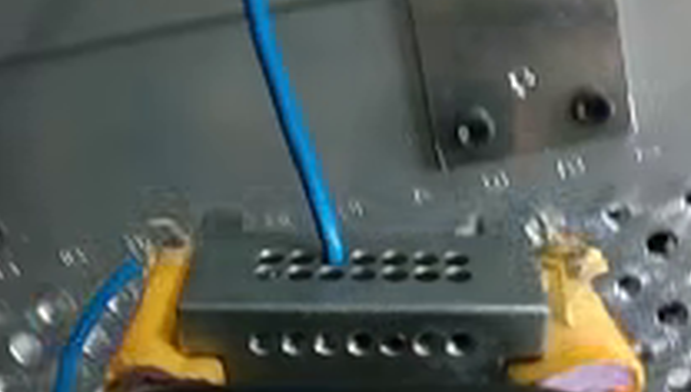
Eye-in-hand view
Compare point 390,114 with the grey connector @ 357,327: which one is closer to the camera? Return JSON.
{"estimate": "grey connector @ 357,327"}
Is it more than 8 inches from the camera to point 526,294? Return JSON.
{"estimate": false}
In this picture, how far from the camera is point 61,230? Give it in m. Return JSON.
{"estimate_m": 0.282}
